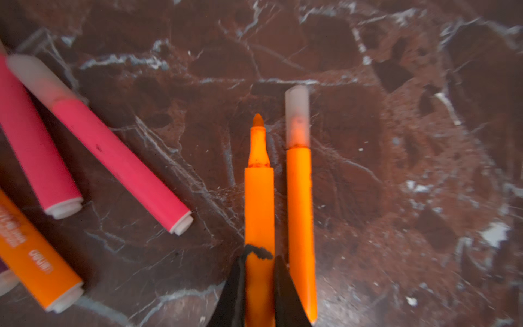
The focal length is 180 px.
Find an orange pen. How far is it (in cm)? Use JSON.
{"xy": [302, 261], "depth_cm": 10.7}
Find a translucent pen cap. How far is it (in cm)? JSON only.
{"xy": [297, 94], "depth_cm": 11.6}
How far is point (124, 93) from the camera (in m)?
0.120
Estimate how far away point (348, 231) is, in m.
0.123
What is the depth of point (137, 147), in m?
0.117
